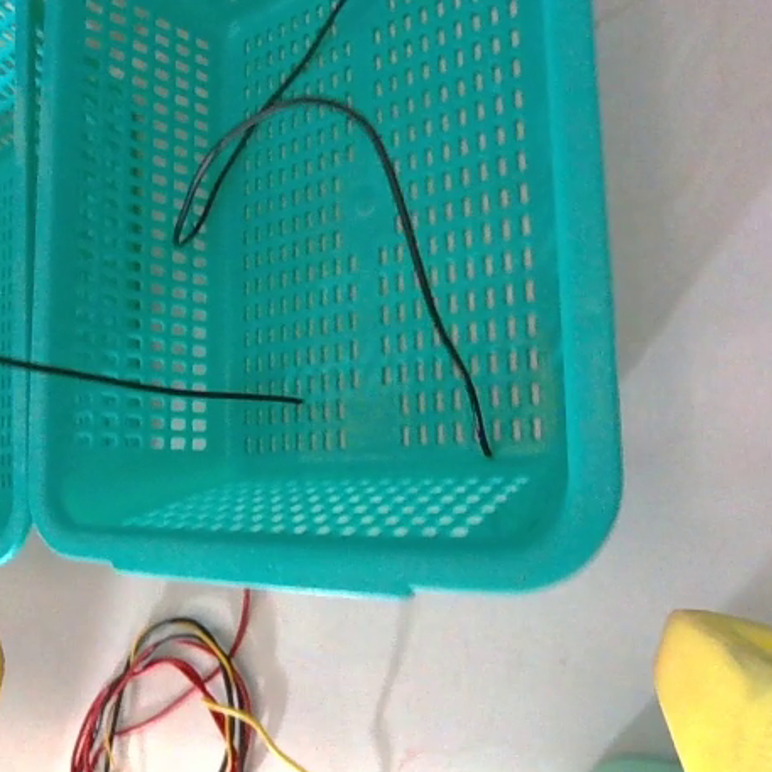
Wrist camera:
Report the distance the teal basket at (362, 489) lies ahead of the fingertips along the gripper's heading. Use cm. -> The teal basket at (362, 489): 17.9 cm.
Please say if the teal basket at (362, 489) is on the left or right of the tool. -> Right, as far as I can tell.
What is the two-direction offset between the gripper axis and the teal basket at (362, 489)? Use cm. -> Move 1.6 cm to the right and 9.4 cm down.
